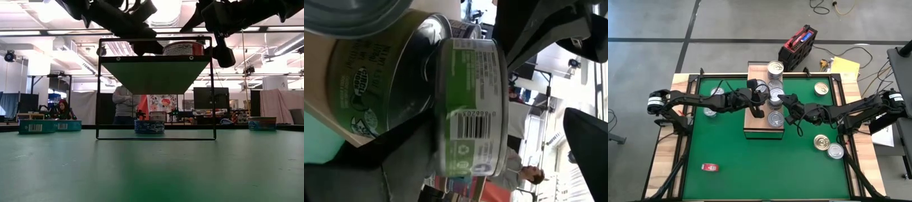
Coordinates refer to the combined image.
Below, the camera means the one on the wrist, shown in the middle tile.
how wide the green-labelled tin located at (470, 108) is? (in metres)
roughly 0.032 m

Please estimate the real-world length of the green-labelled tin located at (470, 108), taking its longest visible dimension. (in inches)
roughly 2.7 in

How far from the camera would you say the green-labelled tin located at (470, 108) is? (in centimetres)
roughly 9.2 cm

